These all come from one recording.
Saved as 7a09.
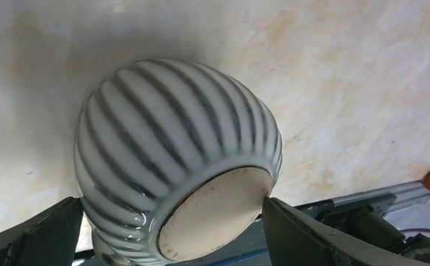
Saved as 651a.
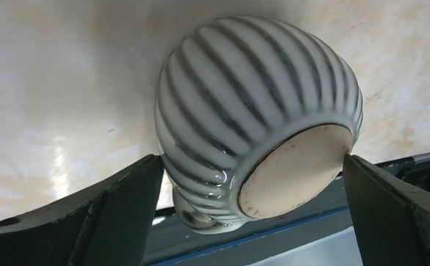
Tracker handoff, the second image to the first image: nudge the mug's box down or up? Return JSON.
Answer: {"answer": "down"}
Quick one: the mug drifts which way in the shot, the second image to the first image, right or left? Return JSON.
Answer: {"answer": "left"}
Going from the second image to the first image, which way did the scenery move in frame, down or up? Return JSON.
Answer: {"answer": "down"}
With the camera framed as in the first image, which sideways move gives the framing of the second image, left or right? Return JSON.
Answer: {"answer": "left"}
